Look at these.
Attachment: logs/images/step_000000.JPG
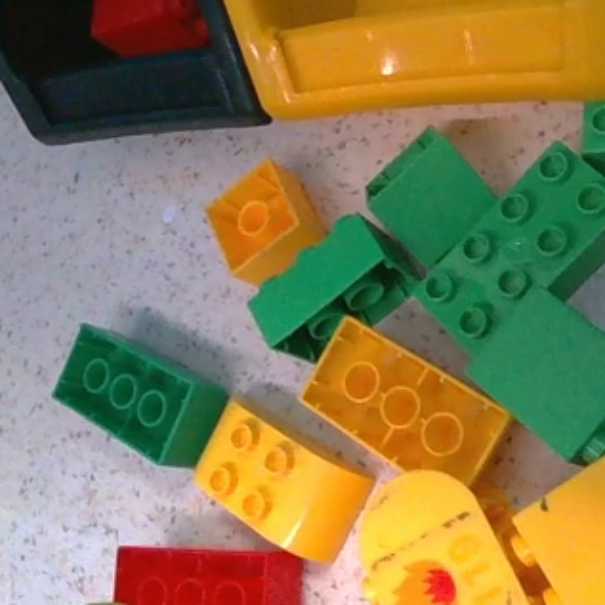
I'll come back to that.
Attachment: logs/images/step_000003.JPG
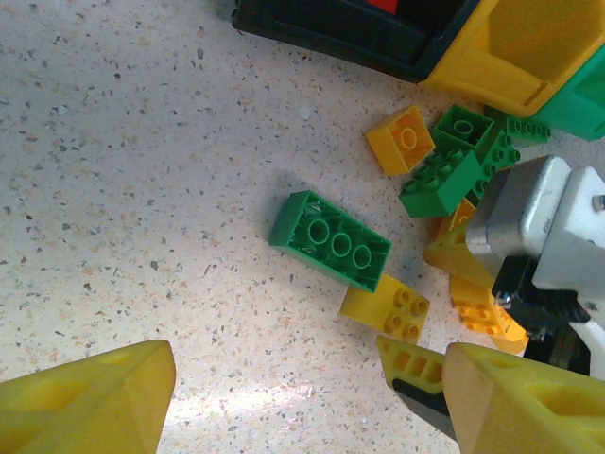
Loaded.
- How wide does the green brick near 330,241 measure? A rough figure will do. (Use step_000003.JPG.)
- 3 centimeters
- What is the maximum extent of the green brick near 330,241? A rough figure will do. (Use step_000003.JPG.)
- 7 centimeters
